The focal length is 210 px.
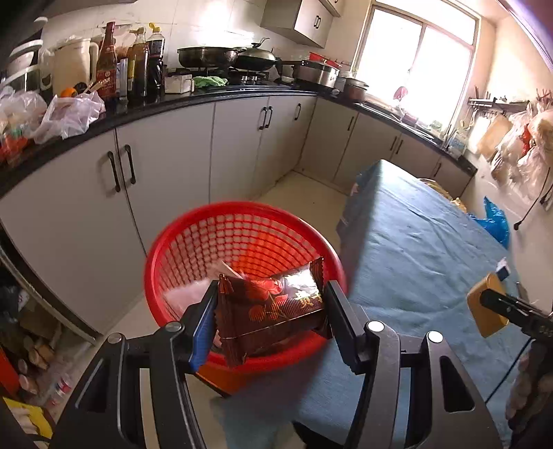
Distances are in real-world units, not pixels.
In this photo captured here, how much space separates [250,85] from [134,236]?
883 mm

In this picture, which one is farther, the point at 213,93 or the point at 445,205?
the point at 213,93

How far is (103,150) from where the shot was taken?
0.378m

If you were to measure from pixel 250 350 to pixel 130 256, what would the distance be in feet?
2.473

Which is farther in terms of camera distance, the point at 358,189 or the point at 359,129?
the point at 359,129

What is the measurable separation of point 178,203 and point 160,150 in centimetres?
25.8

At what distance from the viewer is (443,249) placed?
0.322 metres

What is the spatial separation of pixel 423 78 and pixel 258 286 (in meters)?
2.386

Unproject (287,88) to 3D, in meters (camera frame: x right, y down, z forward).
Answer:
(0.077, -0.860, 1.088)

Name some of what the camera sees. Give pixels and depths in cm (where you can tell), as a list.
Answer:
- grey cabinets (166,162): 61.4 cm
- blue bag (496,223)
- red basket (242,249): 30.6 cm
- black counter (180,102): 51.4 cm
- dark brown wrapper (273,311): 9.8 cm

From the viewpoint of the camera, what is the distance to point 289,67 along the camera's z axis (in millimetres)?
1480

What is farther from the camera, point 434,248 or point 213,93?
point 213,93

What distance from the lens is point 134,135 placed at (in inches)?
17.64

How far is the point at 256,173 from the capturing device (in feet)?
4.153

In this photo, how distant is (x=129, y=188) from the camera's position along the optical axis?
52.1cm

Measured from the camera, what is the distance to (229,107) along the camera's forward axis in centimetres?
73.5

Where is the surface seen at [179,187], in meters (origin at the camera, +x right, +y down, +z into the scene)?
(-0.362, -0.159, 0.734)

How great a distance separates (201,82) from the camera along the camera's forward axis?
24.79 inches
